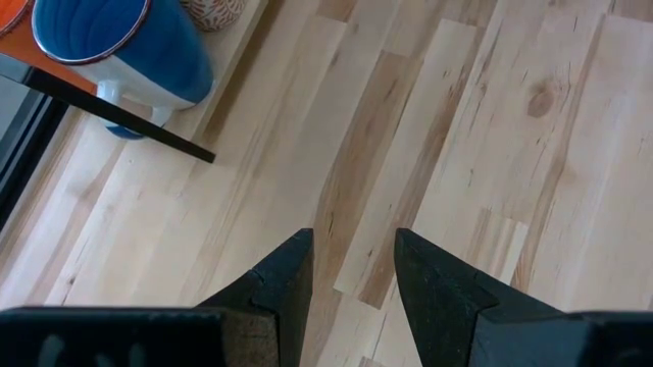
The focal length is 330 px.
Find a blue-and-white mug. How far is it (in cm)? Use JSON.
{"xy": [128, 41], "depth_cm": 19.7}
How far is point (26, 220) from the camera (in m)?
0.361
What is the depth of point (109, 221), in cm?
34.2
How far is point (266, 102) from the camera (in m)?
0.339
